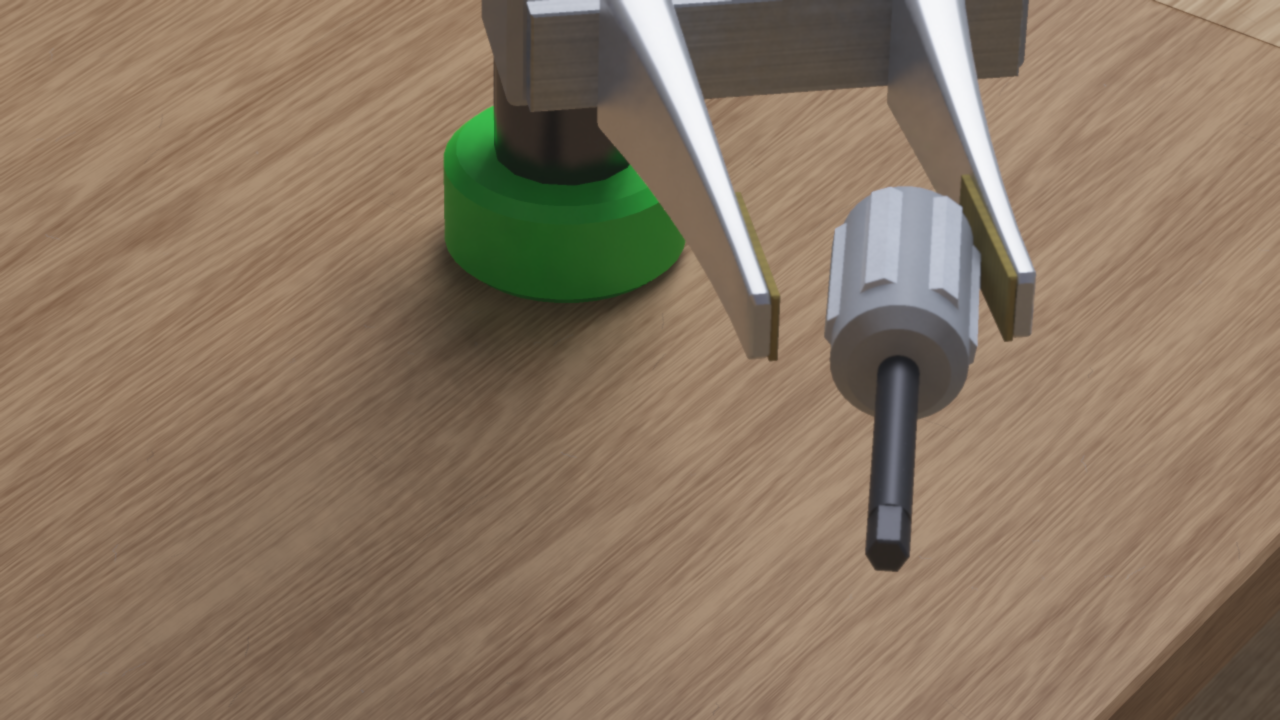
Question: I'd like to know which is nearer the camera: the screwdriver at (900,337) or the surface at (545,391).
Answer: the screwdriver at (900,337)

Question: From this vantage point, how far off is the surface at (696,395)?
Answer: approximately 1.32m

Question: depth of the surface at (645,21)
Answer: approximately 0.85m

